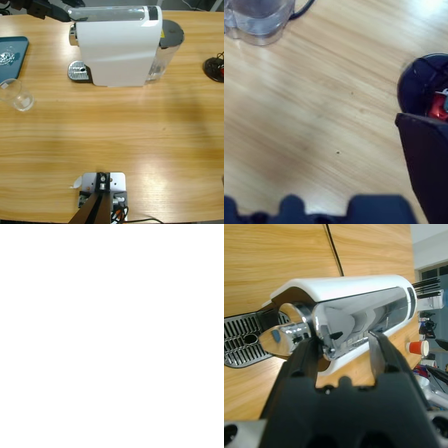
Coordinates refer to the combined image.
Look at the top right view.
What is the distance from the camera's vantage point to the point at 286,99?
1.080 feet

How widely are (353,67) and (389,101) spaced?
0.206 ft

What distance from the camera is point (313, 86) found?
34.0 cm

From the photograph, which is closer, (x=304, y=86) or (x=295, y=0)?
(x=304, y=86)

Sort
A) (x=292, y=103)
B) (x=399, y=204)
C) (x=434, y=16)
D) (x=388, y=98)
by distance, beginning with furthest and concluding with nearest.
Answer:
(x=434, y=16)
(x=388, y=98)
(x=292, y=103)
(x=399, y=204)

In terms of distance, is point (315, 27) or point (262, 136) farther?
point (315, 27)

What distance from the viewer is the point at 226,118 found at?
0.31m

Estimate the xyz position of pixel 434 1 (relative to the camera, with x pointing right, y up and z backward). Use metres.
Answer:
(0.132, 0.150, -0.405)

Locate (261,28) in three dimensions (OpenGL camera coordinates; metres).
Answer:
(-0.087, 0.098, -0.311)

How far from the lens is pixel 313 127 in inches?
12.82

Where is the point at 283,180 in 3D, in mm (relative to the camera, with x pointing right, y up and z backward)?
(-59, -79, -302)

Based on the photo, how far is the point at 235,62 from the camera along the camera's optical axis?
0.33 meters

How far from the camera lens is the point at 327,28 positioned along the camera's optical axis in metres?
0.36

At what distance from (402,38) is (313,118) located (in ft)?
0.53

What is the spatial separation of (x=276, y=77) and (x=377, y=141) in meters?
0.15

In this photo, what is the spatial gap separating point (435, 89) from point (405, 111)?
0.04 metres

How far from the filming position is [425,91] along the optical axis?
35.1 cm

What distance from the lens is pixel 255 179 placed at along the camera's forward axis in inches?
11.64

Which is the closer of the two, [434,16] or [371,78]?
[371,78]

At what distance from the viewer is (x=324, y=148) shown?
12.64 inches

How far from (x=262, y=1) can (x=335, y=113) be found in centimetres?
15.0

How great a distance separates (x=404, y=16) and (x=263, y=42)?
0.631 ft

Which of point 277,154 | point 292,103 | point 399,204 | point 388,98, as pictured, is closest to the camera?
point 399,204
